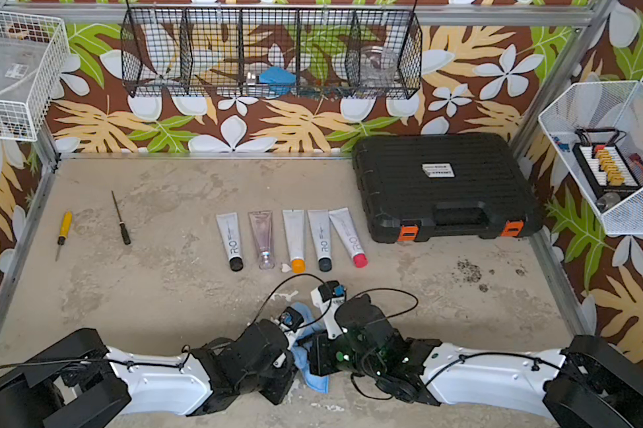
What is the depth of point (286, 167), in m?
1.221
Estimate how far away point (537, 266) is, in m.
1.041
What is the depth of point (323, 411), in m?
0.847
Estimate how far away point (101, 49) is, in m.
1.035
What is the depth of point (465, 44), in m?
1.026
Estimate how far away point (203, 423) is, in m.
0.833
